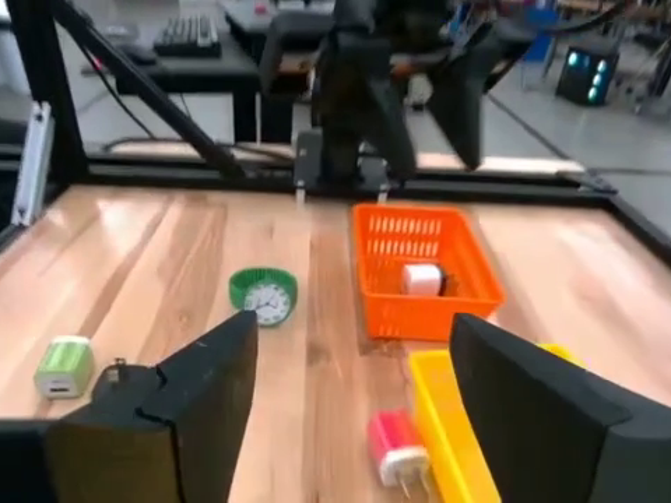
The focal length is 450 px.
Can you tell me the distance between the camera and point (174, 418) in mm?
59

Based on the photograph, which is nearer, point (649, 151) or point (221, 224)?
point (221, 224)

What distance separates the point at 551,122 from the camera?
3845mm

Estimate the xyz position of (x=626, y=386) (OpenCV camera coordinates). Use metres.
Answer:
(0.230, 0.107, 0.370)

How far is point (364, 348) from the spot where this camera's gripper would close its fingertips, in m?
0.280

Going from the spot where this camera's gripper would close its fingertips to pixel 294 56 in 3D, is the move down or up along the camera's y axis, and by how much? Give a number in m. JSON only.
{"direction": "up", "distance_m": 0.134}

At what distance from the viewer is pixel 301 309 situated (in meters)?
0.417

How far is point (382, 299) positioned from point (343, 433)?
0.338 feet

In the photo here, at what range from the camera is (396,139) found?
0.264m

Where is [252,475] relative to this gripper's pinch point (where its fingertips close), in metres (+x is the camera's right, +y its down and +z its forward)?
(-0.057, 0.121, 0.171)

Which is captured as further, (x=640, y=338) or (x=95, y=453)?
(x=640, y=338)

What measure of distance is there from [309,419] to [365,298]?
100 mm

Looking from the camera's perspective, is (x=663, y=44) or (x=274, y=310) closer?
(x=274, y=310)

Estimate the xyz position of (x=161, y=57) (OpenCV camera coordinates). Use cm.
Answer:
(-39.2, -43.4, 100.3)

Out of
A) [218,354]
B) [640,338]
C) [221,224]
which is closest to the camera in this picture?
[218,354]

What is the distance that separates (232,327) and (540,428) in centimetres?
5.9

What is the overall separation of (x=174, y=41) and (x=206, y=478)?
1132mm

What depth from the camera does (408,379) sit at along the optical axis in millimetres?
358

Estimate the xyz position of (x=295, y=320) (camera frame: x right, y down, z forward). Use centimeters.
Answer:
(-3.6, 6.1, 40.4)

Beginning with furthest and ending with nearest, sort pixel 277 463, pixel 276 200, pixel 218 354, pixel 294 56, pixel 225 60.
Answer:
pixel 225 60 → pixel 276 200 → pixel 277 463 → pixel 294 56 → pixel 218 354

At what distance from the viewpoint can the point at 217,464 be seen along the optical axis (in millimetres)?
76

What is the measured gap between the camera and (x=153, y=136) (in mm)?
724

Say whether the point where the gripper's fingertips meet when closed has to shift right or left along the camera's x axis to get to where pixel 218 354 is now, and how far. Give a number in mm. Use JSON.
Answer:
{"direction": "left", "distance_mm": 26}

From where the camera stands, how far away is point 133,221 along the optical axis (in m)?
0.526

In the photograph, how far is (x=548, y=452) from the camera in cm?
7.1

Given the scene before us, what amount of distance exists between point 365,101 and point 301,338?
0.203m

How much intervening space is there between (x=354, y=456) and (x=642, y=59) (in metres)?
5.280
